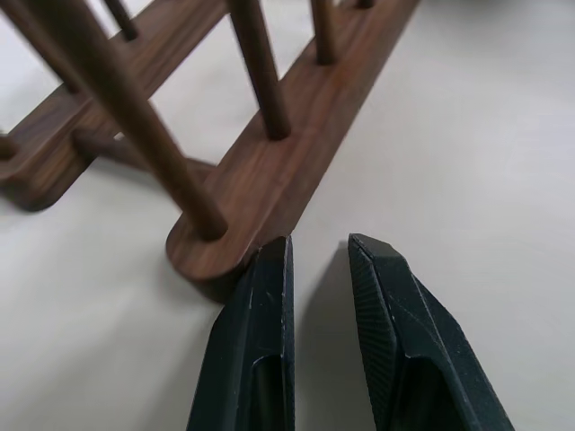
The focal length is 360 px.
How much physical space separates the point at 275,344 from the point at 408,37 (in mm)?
152

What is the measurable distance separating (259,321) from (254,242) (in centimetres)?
2.9

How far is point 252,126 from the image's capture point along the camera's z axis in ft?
0.374

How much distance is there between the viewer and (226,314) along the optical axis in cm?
6.9

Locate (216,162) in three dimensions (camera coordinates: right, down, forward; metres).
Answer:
(-0.028, -0.021, 0.139)

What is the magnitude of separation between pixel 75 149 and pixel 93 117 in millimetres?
15

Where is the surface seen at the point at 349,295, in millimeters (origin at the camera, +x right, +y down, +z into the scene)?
(18, 22, 100)

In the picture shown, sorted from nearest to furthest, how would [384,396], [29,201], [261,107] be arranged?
[384,396] → [261,107] → [29,201]

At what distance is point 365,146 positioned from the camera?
0.129 metres

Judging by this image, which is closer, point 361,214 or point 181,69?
point 361,214

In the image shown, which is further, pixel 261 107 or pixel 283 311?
pixel 261 107

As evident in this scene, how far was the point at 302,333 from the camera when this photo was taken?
0.097 metres

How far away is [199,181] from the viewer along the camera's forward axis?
81 mm

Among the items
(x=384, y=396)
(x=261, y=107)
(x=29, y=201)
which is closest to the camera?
(x=384, y=396)

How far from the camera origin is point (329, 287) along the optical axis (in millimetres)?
103

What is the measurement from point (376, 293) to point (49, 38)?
0.234 feet

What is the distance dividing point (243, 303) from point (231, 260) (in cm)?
2.0

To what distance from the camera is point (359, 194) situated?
118 mm

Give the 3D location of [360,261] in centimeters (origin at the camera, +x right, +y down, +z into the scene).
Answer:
(1.7, 1.1, 8.5)

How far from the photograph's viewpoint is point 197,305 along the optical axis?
0.349ft

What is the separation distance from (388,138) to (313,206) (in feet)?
0.129

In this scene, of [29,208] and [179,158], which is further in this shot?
[29,208]

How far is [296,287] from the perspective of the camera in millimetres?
105
